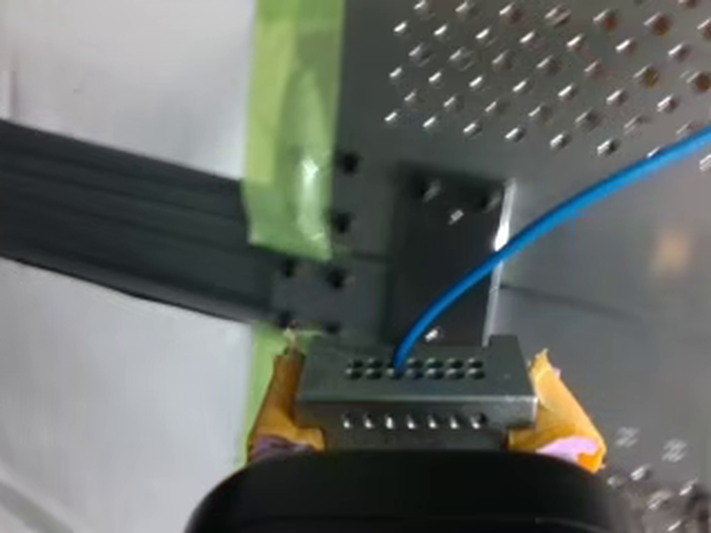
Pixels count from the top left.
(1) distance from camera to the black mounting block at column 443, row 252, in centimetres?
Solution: About 31.4 centimeters.
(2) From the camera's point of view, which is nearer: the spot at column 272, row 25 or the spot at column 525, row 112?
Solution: The spot at column 525, row 112.
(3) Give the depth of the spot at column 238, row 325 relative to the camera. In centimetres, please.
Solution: About 38.4 centimeters.
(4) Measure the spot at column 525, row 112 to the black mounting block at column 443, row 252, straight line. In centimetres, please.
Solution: About 7.3 centimeters.
